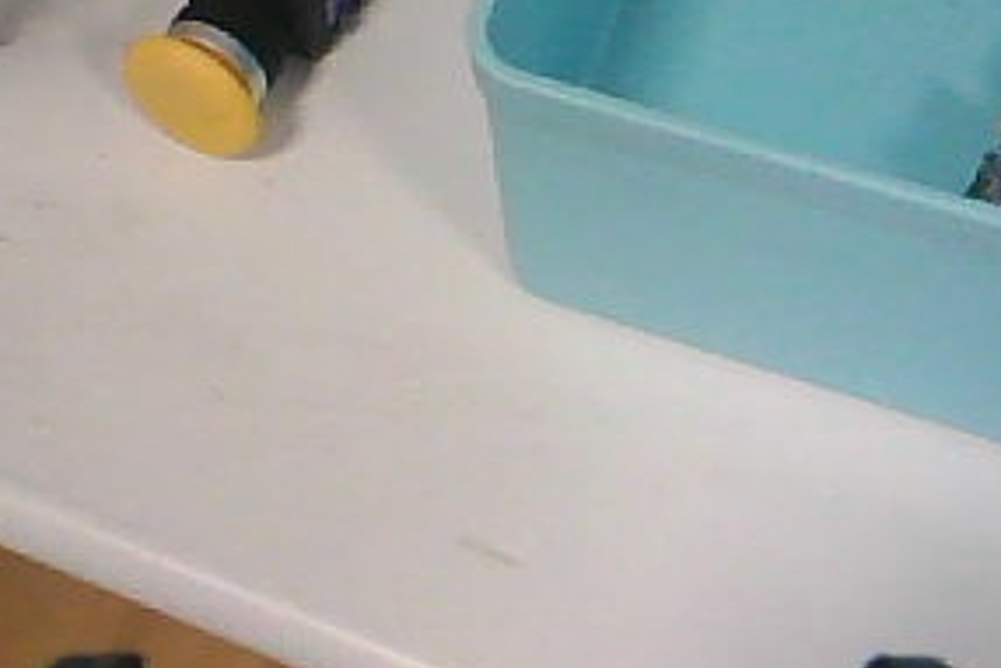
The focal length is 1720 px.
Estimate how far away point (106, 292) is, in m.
0.425
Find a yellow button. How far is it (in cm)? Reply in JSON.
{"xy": [180, 82], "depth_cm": 42.4}
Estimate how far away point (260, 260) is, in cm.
43.0
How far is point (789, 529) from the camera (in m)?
0.404
